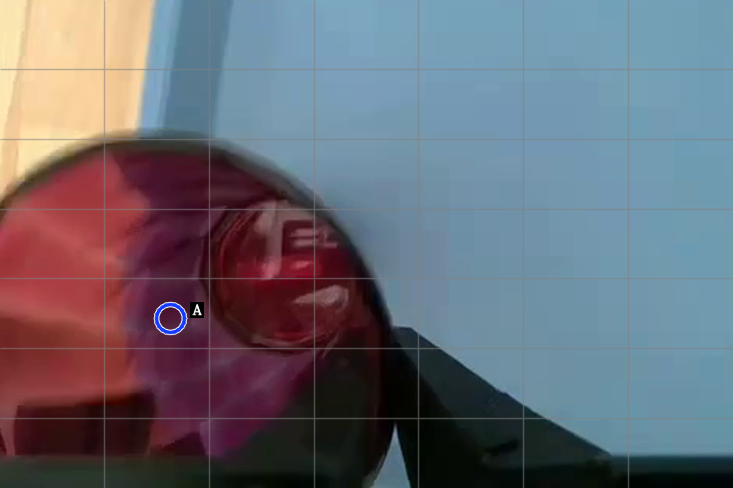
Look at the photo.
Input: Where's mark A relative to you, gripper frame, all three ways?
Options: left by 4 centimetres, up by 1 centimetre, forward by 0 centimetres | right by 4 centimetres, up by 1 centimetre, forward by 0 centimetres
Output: left by 4 centimetres, up by 1 centimetre, forward by 0 centimetres
